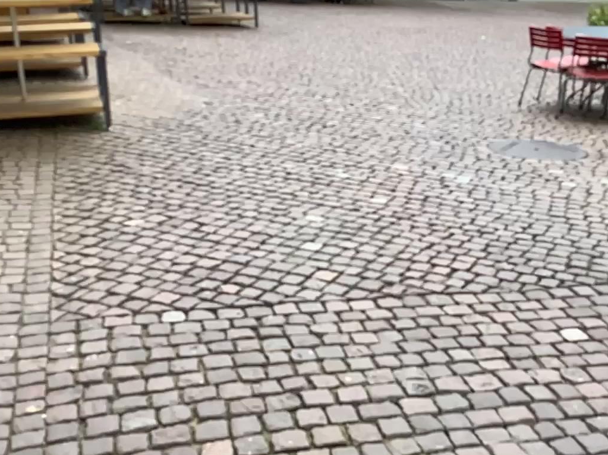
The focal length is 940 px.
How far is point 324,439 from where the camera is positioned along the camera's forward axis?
2743mm

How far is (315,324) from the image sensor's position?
3.56m

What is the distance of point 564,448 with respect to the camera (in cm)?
268

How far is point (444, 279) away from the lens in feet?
13.3

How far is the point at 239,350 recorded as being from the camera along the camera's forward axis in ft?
11.0

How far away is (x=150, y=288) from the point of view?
3927 millimetres

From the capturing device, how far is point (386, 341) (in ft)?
11.2

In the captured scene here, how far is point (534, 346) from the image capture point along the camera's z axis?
3384 mm
